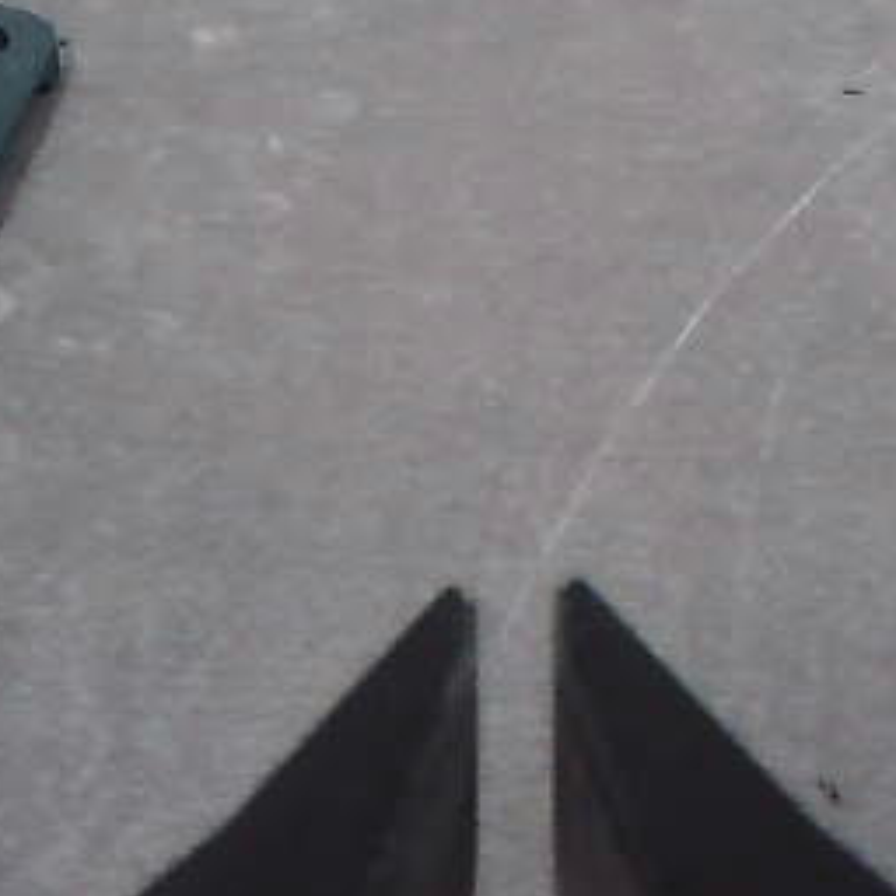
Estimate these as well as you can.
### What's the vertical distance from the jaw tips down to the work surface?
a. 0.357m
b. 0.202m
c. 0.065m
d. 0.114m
d.

